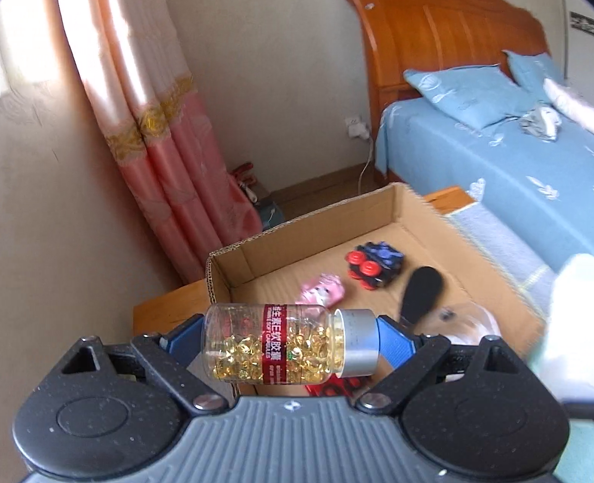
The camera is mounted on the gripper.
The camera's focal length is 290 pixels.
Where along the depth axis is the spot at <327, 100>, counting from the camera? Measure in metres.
1.175
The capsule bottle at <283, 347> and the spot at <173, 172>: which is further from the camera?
spot at <173, 172>
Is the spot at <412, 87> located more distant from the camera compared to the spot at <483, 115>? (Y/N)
Y.
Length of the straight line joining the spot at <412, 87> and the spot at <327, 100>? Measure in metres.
0.389
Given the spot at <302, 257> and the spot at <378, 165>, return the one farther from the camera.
spot at <378, 165>
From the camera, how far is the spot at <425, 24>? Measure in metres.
0.890
